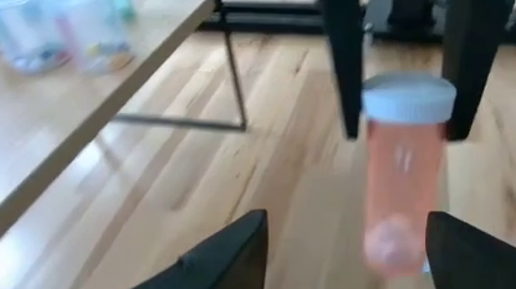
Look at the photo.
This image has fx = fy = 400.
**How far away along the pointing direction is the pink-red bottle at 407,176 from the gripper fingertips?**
Looks like 1.7 cm.

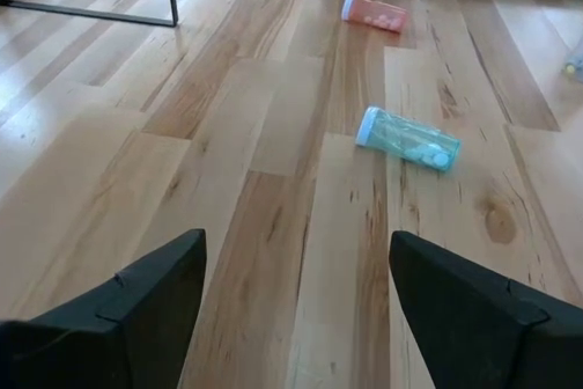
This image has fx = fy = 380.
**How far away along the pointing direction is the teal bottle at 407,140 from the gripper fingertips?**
Looks like 14.0 cm.

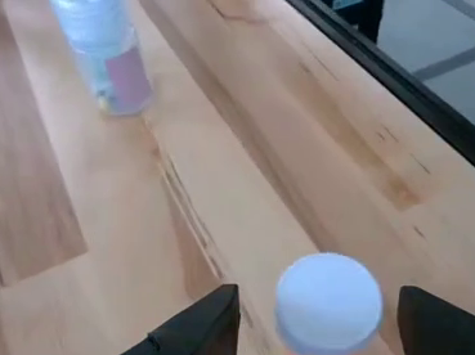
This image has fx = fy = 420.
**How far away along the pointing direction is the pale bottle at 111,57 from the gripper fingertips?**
Looks like 12.3 cm.

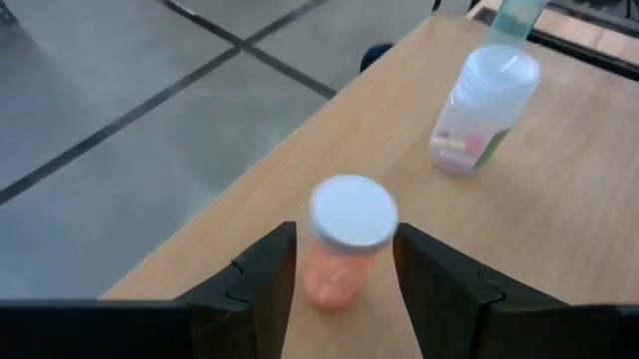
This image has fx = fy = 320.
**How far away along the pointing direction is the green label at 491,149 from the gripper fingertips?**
Looks like 6.5 cm.

